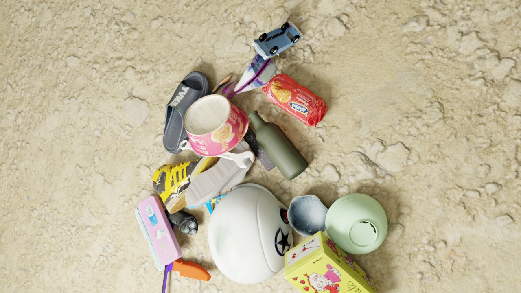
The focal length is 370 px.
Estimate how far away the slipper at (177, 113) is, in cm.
110.4
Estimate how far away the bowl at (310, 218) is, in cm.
96.9
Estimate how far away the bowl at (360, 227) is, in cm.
88.6
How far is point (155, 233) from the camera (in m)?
1.136
